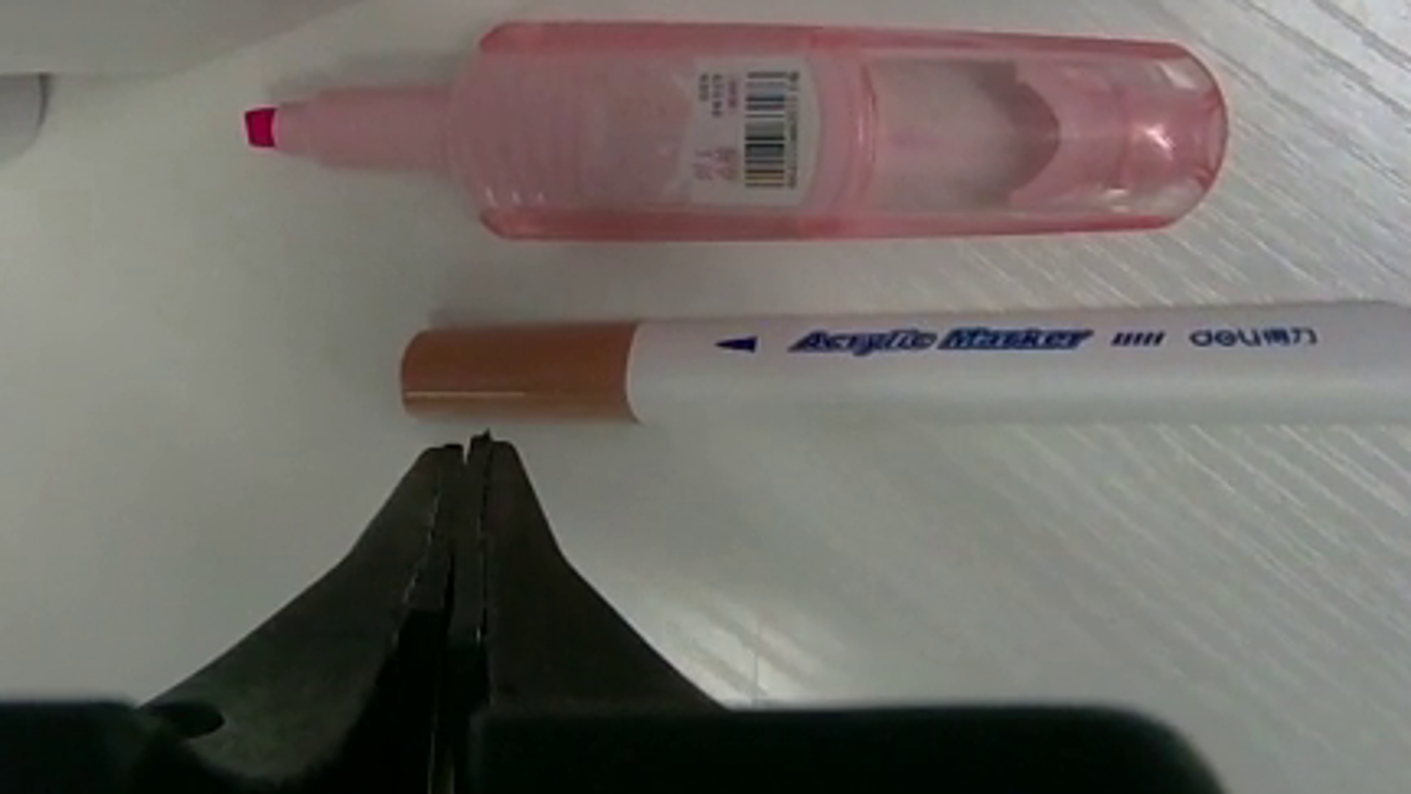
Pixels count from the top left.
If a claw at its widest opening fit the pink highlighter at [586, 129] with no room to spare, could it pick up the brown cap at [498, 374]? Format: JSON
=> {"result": "yes"}
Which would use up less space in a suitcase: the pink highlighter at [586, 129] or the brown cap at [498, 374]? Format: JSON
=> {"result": "the brown cap"}
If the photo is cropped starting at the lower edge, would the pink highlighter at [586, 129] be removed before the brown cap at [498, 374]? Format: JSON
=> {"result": "no"}
